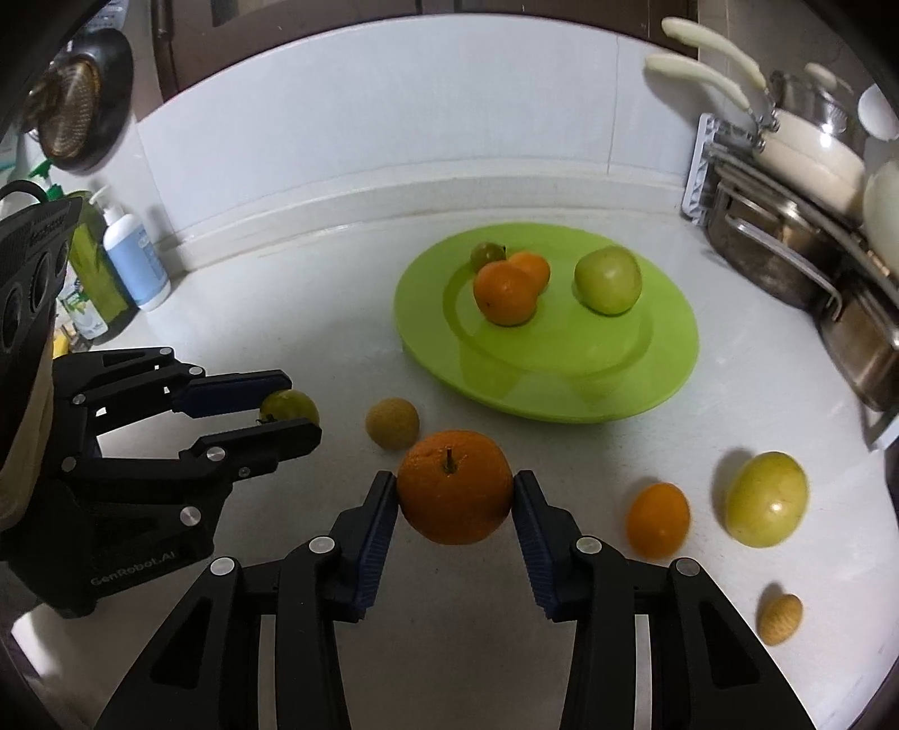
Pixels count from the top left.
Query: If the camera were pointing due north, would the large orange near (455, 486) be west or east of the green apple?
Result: west
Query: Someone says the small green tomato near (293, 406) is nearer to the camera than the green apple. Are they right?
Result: yes
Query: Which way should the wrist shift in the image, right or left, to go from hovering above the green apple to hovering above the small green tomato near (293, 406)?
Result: left
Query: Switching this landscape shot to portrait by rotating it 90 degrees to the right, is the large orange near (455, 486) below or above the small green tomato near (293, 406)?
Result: below
